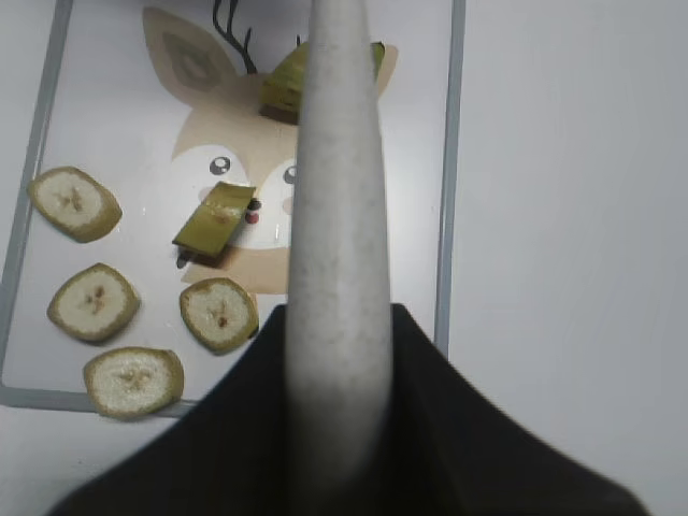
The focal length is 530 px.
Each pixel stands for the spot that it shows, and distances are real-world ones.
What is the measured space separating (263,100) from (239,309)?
0.11 metres

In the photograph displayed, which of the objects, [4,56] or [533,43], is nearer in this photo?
[4,56]

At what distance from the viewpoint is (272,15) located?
29.6cm

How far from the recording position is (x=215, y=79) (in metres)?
0.29

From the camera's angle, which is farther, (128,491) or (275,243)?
(275,243)

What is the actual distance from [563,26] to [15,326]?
33.8 cm

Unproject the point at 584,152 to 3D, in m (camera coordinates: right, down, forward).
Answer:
(0.136, -0.049, 0.304)

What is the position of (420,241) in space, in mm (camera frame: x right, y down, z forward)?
(40, 2, 284)

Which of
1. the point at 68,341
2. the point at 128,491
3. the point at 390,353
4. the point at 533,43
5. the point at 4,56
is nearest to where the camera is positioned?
the point at 128,491

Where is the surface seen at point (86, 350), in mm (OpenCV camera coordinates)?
(-124, 54, 254)

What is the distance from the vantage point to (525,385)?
0.28 metres

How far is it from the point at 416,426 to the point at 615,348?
25.5cm

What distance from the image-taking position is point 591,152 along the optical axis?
305mm

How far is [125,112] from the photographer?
0.912 ft

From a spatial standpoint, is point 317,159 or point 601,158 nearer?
point 317,159

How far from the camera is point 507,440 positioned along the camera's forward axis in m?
0.07

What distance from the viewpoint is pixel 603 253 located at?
296 millimetres

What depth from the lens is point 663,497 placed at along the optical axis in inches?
10.90

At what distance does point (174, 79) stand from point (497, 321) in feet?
0.71

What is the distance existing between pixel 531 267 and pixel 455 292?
0.05 metres

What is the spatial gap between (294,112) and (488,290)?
14.3 cm

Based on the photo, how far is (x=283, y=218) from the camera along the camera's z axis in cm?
27.7

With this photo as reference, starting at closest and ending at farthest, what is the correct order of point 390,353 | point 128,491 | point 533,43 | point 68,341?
1. point 128,491
2. point 390,353
3. point 68,341
4. point 533,43
